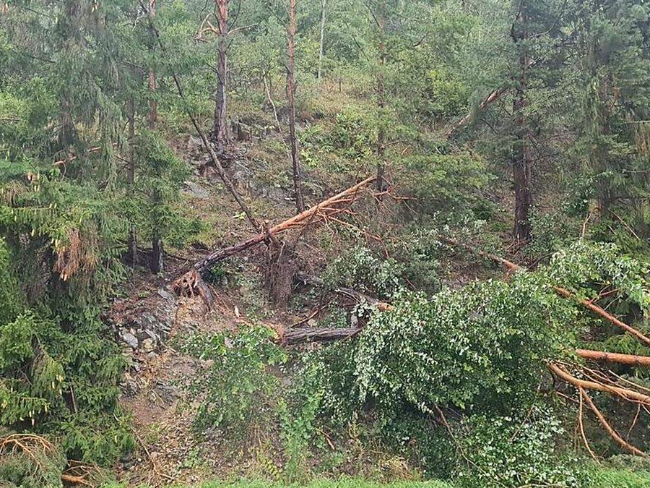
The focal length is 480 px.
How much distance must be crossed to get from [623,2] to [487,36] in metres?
3.35

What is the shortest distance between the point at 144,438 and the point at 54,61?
5.63 m

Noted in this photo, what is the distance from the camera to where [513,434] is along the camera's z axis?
6.46m

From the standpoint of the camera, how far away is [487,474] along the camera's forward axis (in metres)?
6.06

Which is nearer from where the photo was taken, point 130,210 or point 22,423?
point 22,423

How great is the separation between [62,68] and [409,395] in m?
6.65

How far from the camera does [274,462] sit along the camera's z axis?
6737 mm

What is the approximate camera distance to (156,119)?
34.9 ft

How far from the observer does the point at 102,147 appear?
7.07 metres

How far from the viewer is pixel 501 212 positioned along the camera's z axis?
530 inches

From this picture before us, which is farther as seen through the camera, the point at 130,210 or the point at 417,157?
the point at 417,157

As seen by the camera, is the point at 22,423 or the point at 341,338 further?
the point at 341,338

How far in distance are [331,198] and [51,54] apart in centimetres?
624

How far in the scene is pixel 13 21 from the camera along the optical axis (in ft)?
22.3

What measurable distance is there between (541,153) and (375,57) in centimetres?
449

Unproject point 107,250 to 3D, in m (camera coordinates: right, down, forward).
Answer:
(-3.07, 0.09, 6.79)

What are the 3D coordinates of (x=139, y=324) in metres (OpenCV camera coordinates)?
(-3.35, 1.46, 8.68)

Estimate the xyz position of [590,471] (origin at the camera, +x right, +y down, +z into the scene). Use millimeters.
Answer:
(3348, 2862, 6119)

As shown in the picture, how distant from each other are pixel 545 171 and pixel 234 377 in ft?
31.1

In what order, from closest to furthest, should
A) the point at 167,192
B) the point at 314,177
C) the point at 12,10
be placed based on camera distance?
the point at 12,10
the point at 167,192
the point at 314,177

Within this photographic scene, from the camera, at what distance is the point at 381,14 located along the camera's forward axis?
11175 mm

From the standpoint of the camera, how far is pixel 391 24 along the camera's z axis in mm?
13843

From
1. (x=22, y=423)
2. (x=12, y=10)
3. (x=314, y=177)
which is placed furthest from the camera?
(x=314, y=177)
